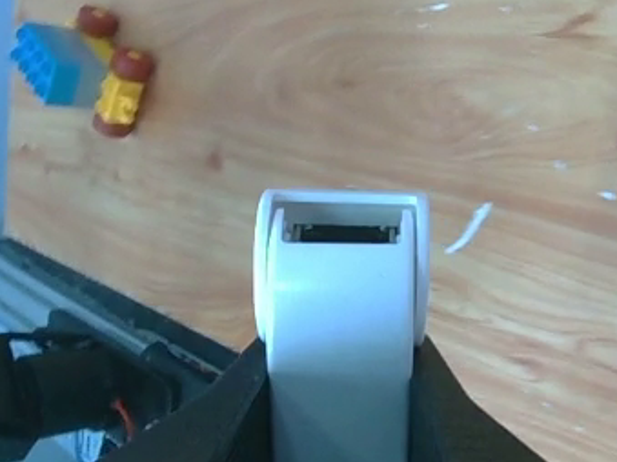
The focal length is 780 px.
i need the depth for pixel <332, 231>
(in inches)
4.9 inches
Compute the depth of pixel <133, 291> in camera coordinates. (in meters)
0.599 meters
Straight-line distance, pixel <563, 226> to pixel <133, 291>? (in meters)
0.369 meters
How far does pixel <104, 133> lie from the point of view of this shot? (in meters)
0.574 meters
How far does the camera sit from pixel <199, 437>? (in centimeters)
9.2 centimeters
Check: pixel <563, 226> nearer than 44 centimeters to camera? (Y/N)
Y
